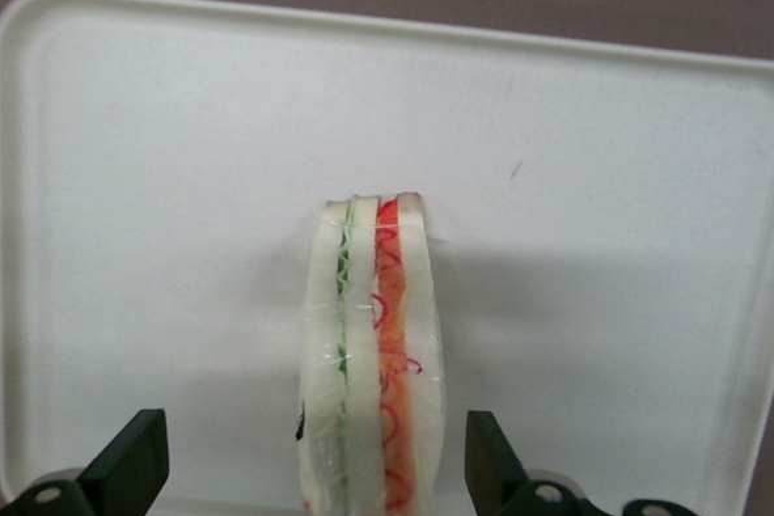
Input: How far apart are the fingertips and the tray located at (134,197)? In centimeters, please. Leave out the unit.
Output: 14.7
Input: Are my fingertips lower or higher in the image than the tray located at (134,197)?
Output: lower
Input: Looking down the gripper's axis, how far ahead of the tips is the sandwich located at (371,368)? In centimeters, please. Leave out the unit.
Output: 0.7
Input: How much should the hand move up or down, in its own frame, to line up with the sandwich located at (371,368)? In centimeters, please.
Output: 1.4 up
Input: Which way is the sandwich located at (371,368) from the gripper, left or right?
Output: right
